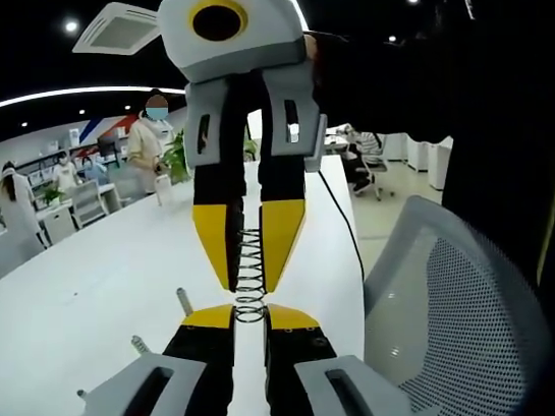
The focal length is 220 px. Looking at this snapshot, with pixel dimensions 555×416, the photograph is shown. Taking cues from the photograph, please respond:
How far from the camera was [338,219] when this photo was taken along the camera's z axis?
58.9cm

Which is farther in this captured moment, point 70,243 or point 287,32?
point 70,243

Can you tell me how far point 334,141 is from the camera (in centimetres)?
324.6

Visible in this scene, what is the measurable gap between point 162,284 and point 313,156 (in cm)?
41.3

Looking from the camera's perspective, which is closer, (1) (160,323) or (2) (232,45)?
(2) (232,45)

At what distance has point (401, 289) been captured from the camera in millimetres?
251

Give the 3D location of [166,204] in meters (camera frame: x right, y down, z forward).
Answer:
(-0.524, -0.014, 0.926)

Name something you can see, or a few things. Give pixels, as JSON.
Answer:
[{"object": "small coil spring", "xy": [251, 274]}, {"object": "mesh chair", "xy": [452, 319]}]

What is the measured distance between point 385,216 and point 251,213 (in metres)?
2.226

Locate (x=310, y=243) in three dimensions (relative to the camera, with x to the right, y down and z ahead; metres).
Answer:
(0.075, 0.081, 0.486)

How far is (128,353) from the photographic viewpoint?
0.204 m

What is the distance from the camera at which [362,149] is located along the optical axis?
9.196ft

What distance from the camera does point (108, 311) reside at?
28.0cm

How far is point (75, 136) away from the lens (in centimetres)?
319.8

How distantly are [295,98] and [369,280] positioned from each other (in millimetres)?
321

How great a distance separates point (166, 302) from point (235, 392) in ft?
0.721

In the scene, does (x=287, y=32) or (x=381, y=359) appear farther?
(x=381, y=359)

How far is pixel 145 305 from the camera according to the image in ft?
1.024
